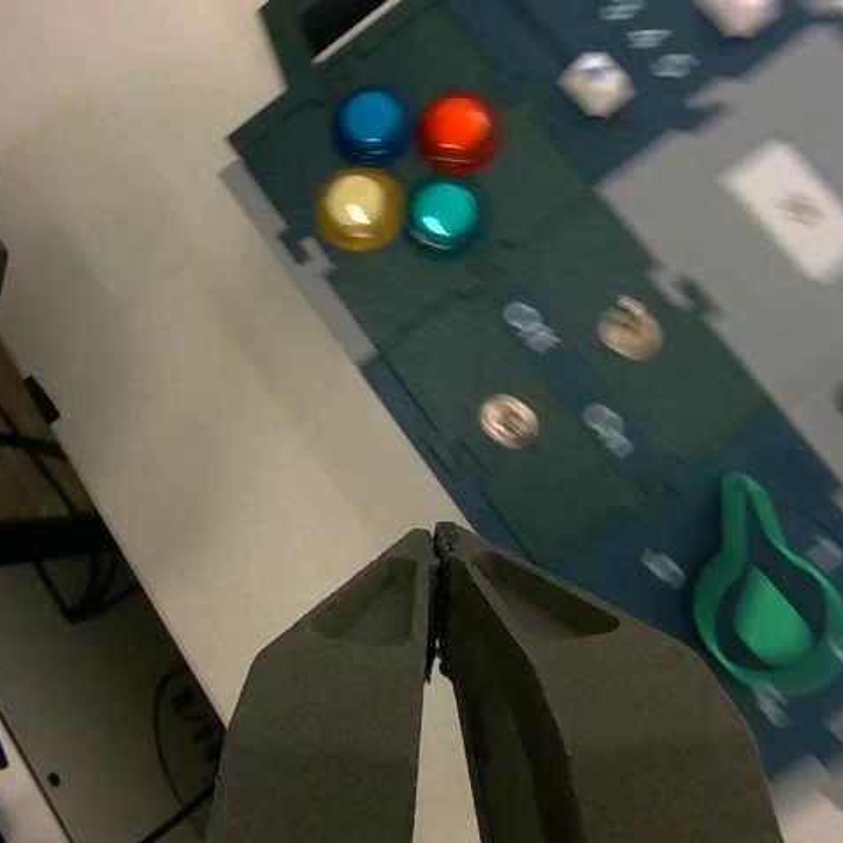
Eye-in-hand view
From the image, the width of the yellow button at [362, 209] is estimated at thirty-one millimetres.
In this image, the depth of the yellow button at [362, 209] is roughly two hundred eighty-one millimetres.
